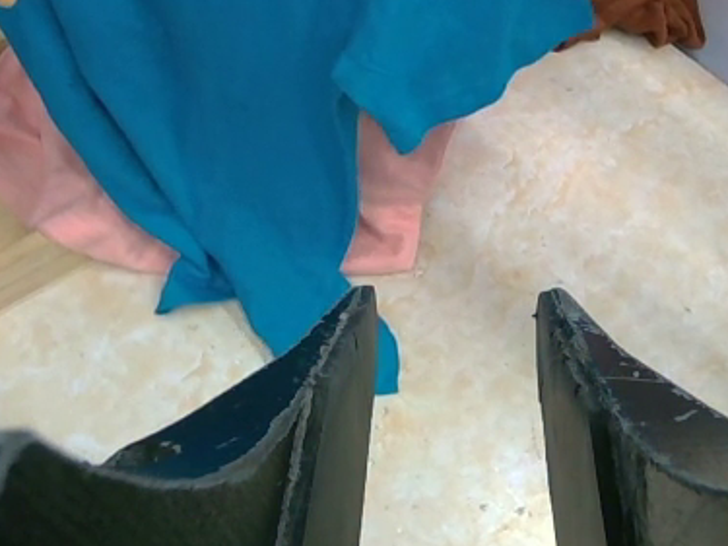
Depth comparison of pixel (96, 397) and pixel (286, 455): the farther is pixel (96, 397).
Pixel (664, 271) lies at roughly 0.682 metres from the camera.
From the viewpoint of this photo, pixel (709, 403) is 0.618 metres away.
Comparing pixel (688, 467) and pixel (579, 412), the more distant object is pixel (579, 412).
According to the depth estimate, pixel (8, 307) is 0.628 metres from the camera.
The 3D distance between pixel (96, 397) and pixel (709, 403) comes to 0.488 metres.
